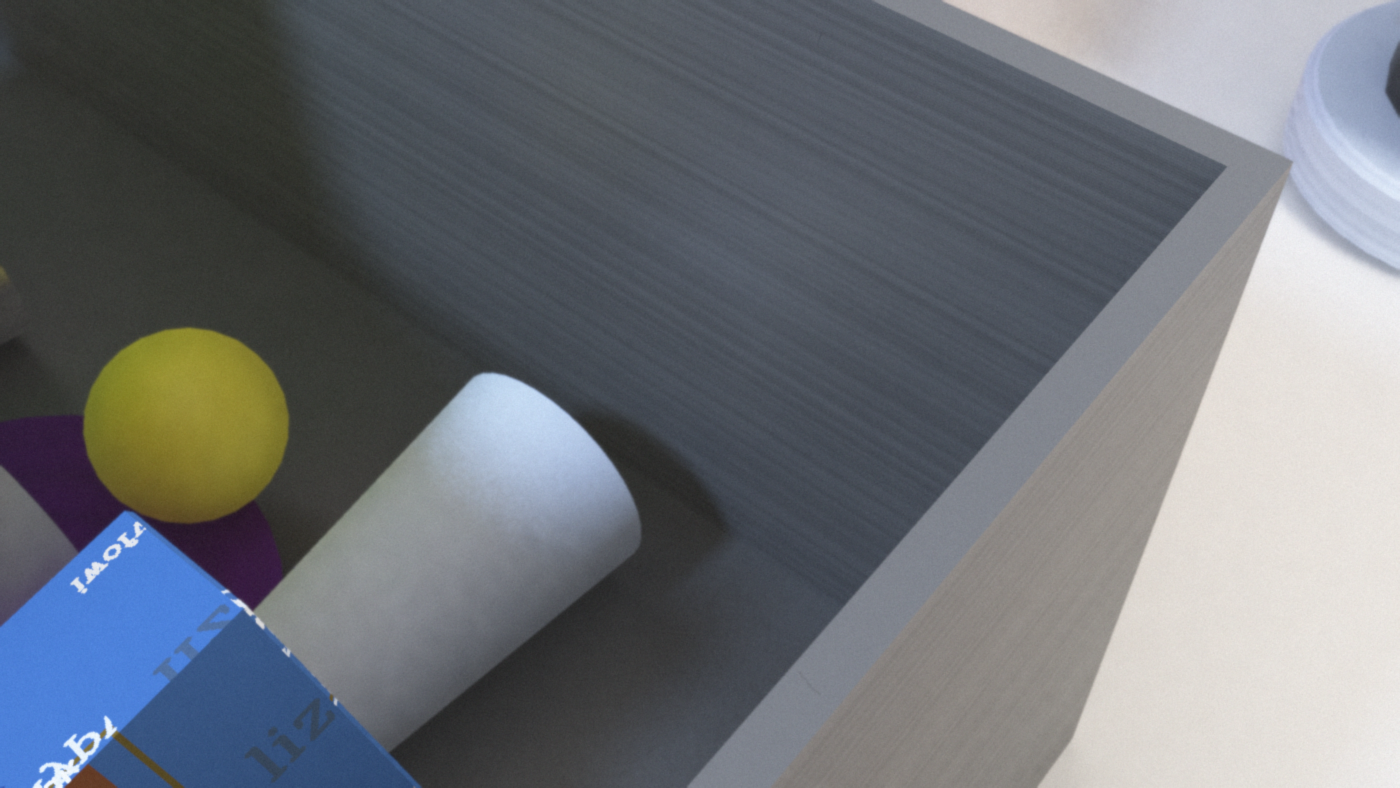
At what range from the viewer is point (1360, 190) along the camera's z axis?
548mm

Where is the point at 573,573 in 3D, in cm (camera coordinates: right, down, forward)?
(-3.5, 4.9, 43.1)

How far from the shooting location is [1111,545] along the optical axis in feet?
1.070

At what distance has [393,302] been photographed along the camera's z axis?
1.776 feet

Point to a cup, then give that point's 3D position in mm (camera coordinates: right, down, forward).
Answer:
[454, 557], at (-64, 43, 409)

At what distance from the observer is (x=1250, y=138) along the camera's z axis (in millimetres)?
604

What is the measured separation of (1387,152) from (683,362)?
0.279 meters

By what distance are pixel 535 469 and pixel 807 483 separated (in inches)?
2.98

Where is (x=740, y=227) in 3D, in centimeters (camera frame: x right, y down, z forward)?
(1.0, -4.0, 38.0)

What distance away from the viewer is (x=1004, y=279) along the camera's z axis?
33.0 centimetres

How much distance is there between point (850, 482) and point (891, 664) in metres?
0.201

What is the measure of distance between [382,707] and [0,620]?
0.360ft

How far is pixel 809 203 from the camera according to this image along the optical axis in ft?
1.170

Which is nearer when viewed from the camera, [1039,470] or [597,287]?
[1039,470]

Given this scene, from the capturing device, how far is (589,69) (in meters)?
0.380

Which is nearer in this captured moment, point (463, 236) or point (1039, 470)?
point (1039, 470)

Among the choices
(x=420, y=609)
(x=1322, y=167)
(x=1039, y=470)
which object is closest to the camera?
(x=1039, y=470)

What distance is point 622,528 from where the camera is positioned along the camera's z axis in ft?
1.437
